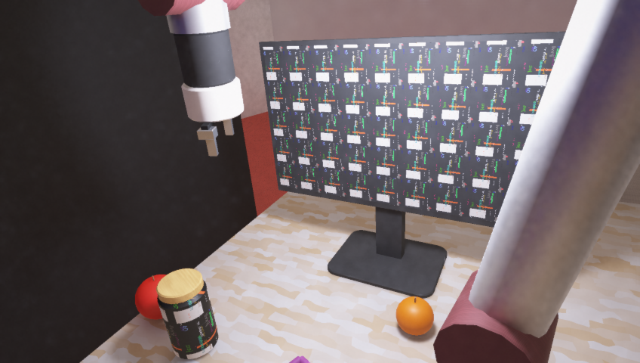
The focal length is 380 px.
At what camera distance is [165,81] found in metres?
1.114

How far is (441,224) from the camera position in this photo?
0.927m

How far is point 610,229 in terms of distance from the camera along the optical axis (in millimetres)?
859

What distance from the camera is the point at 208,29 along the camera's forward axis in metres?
0.477

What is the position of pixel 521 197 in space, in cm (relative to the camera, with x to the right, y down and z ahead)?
(16.8, 1.4, 32.0)

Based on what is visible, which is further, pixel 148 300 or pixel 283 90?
pixel 283 90

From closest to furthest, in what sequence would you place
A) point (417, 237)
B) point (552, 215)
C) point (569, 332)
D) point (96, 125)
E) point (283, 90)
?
point (552, 215) → point (569, 332) → point (283, 90) → point (417, 237) → point (96, 125)

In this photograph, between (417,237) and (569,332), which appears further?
(417,237)

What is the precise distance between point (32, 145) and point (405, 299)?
83.3 cm

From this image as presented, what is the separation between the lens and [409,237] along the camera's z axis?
0.891 meters

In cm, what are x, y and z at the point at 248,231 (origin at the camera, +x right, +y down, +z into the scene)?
(-18.0, 12.5, 96.8)

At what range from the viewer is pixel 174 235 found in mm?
1222

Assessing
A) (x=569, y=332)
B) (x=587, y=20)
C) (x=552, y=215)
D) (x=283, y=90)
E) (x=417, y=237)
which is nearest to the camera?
(x=587, y=20)

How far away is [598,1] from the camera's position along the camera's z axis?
0.802 ft

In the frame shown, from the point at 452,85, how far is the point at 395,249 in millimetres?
356

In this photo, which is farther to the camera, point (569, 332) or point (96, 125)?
point (96, 125)

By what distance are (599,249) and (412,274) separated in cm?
40.4

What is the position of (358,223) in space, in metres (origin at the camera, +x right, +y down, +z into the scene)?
(0.097, 0.105, 0.961)

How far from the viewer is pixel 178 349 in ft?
2.000

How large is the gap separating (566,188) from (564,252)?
0.192ft

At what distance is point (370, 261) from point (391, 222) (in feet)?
0.313

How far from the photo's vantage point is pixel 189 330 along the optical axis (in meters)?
0.591

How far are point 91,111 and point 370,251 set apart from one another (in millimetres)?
746
